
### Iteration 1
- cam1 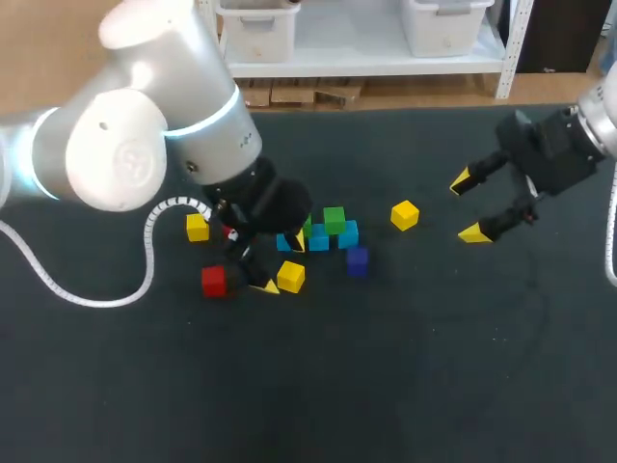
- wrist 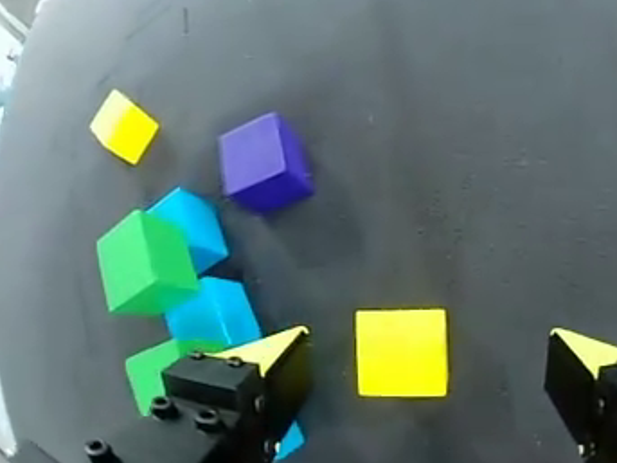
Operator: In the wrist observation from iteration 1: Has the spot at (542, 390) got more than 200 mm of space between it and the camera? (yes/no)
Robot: No

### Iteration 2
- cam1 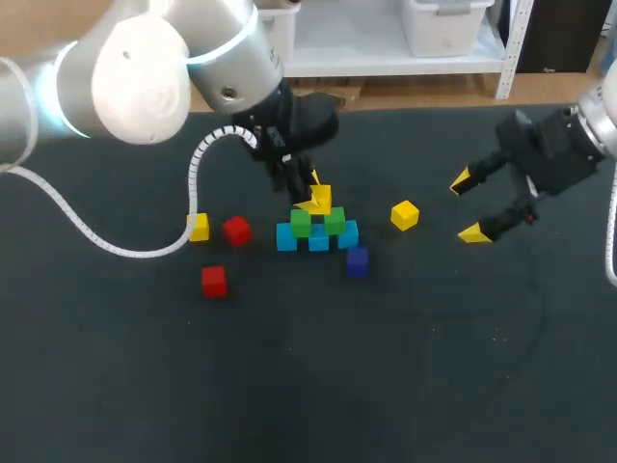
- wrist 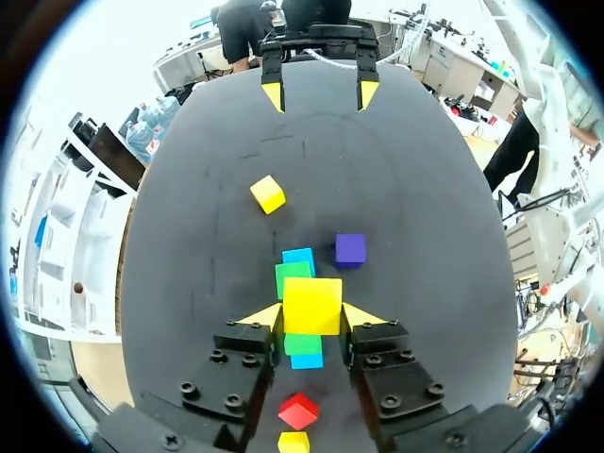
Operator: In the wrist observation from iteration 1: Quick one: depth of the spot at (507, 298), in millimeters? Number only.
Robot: 138
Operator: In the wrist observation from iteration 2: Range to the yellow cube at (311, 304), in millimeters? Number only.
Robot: 111
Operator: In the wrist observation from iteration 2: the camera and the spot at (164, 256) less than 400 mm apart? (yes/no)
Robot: Yes
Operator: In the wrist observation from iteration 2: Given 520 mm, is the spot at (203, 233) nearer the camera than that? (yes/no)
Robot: Yes
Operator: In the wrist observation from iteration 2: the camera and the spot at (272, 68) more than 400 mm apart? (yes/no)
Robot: No
